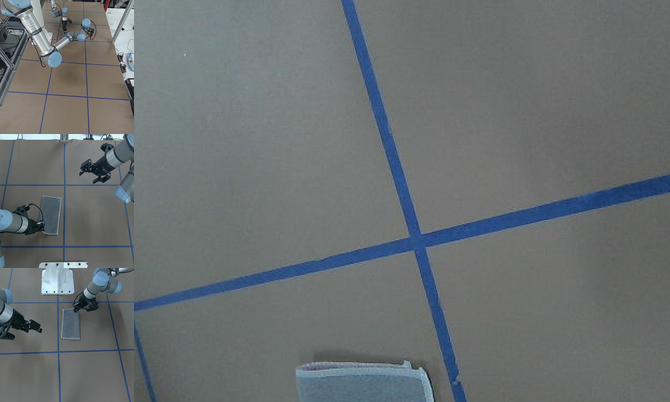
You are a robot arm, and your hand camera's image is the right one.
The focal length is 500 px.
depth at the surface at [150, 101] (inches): 19.9
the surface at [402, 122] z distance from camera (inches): 14.1
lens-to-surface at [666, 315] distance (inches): 11.1
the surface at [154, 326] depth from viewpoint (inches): 21.6
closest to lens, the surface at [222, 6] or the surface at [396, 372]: surface at [396, 372]
